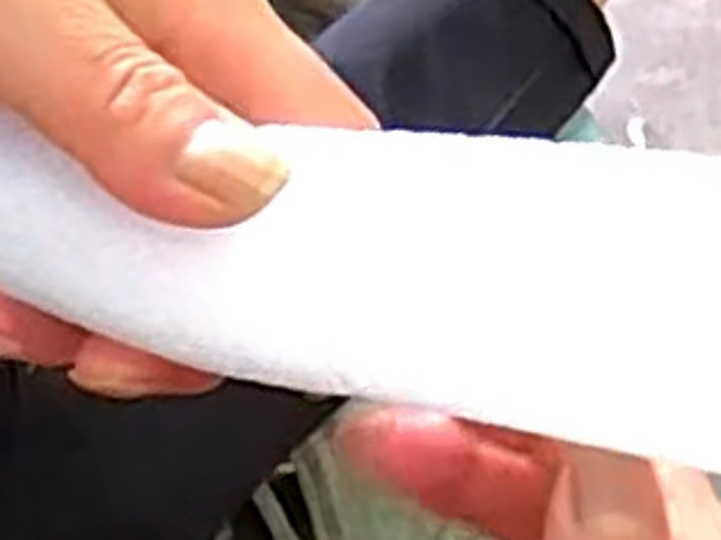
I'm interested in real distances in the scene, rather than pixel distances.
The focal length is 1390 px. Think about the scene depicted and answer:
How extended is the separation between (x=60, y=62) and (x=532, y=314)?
87 millimetres

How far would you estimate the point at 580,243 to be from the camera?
0.711 ft

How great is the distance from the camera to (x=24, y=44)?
0.735 feet

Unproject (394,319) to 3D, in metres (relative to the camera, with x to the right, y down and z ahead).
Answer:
(0.006, 0.008, 0.231)

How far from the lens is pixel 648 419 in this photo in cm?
22.2

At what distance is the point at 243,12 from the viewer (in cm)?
25.4

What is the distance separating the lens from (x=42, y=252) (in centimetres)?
24.8

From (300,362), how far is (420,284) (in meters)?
0.03

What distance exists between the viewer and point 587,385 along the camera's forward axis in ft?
0.73

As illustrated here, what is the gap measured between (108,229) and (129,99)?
2.6 cm

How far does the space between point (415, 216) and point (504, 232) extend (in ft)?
0.05

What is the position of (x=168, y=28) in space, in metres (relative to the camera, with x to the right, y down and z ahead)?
(-0.034, -0.043, 0.245)

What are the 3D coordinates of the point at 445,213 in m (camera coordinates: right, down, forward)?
(0.014, -0.009, 0.224)

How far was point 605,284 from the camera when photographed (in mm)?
218

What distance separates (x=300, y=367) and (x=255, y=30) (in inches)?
2.50

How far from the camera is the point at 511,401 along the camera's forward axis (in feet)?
0.75

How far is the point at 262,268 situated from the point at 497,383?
44 mm

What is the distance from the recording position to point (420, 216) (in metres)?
0.23
